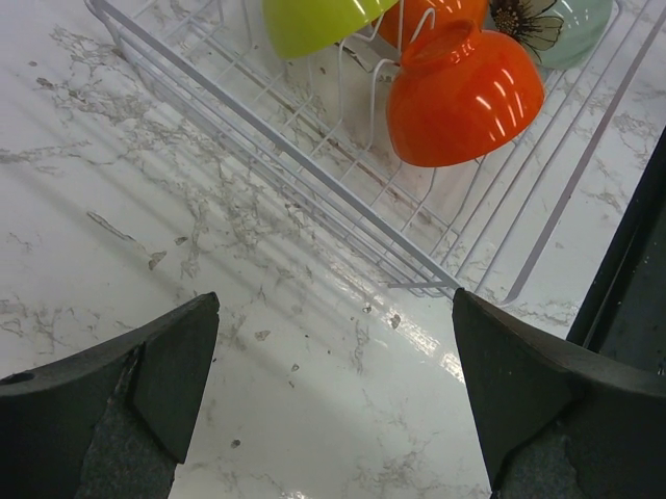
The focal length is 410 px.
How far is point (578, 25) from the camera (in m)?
0.35
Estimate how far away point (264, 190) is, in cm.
31.8
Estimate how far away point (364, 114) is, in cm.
35.6
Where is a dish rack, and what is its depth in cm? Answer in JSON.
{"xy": [470, 224], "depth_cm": 35.9}
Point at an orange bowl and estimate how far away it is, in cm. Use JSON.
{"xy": [465, 93], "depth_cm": 24.7}
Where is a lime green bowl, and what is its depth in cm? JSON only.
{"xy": [302, 26], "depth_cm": 25.6}
